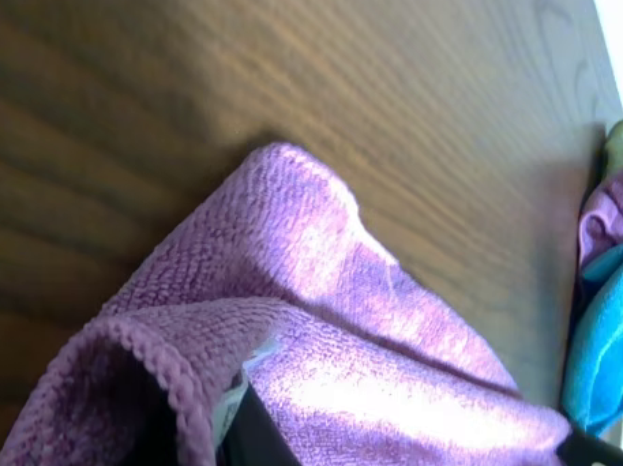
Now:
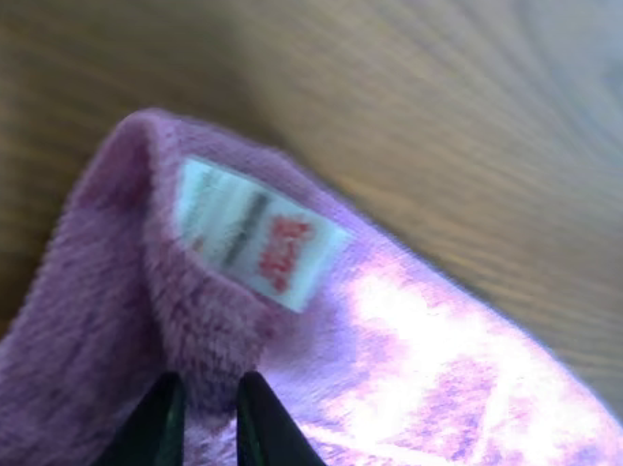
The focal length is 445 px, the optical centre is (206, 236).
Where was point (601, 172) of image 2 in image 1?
[523, 89]
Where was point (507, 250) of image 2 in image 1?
[461, 135]
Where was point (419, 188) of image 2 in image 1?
[407, 50]
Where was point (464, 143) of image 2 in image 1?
[441, 20]
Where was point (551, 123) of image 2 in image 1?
[497, 29]
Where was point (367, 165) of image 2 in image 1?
[372, 9]
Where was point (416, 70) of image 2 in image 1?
out of view
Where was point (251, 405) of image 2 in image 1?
on the gripper
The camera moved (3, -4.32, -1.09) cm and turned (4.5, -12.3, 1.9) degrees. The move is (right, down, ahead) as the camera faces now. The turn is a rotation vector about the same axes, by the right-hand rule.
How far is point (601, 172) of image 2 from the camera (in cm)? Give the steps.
In image 1: (523, 89)
Lens distortion: small
Corrected for the turn = (523, 89) rotated by (-4.5, 12.3, -1.9) degrees = (678, 87)
Parallax in y = 87 - 172 = -85 px
Pixels from centre = 87 - 236 = -149 px
Depth = (focal length × move down - pixels from centre × move ahead) / parallax = (445 × (-4.32) - (-149) × (-1.09)) / (-85) = (-1922.4 - 162.41) / (-85) = -2084.81 / (-85) = 24.5 cm
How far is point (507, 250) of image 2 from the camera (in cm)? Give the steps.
In image 1: (461, 135)
Lens distortion: small
Corrected for the turn = (461, 135) rotated by (-4.5, 12.3, -1.9) degrees = (598, 146)
Parallax in y = 146 - 250 = -104 px
Pixels from centre = 146 - 236 = -90 px
Depth = (focal length × move down - pixels from centre × move ahead) / parallax = (445 × (-4.32) - (-90) × (-1.09)) / (-104) = (-1922.4 - 98.1) / (-104) = -2020.5 / (-104) = 19.4 cm
